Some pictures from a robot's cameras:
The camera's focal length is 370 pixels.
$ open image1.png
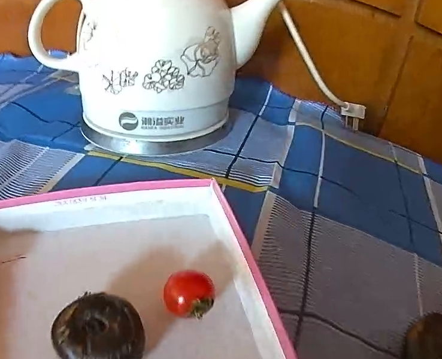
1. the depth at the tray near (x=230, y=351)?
0.176 m
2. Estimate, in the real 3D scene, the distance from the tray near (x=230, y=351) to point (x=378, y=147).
0.344 m
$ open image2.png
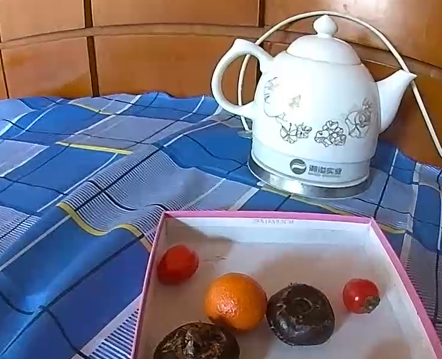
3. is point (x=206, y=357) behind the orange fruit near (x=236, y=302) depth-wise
No
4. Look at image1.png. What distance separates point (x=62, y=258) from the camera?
0.214 m
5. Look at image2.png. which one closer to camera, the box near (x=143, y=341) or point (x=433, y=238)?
The box near (x=143, y=341)
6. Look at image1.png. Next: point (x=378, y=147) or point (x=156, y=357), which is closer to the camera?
Point (x=156, y=357)
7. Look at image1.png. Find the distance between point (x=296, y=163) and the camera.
0.344 m
